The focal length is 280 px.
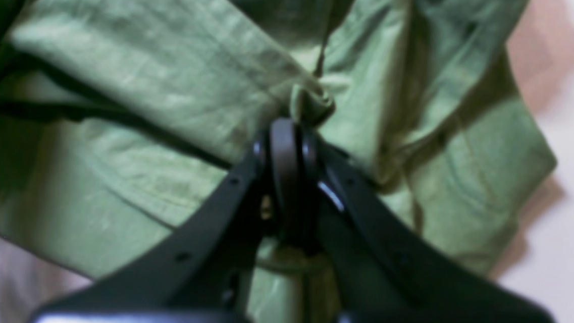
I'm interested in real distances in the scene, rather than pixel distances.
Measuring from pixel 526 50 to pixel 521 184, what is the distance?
2.04 inches

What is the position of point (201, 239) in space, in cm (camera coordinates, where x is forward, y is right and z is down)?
(6.2, -1.9, 1.7)

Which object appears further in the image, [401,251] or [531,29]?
[531,29]

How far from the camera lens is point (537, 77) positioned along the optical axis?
0.321 ft

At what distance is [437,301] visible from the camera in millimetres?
47

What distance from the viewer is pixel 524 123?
0.094 meters

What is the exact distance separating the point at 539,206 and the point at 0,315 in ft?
0.847

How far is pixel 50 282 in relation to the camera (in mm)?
141

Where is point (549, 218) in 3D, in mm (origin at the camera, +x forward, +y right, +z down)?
(89, 88, 19)

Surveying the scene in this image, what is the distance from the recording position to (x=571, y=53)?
9.6 centimetres

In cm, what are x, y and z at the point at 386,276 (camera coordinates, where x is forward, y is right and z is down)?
(5.4, 2.0, 2.3)

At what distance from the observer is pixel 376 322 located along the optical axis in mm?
37

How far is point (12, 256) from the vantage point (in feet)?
0.508

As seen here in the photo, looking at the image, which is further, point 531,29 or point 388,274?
point 531,29

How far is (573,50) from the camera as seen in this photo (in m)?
0.096

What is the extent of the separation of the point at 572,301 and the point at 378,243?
0.077 metres

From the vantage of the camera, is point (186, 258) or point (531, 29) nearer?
point (186, 258)

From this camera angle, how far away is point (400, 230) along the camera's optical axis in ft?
0.209

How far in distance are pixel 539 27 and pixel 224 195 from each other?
0.131 meters

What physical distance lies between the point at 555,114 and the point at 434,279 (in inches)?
3.50
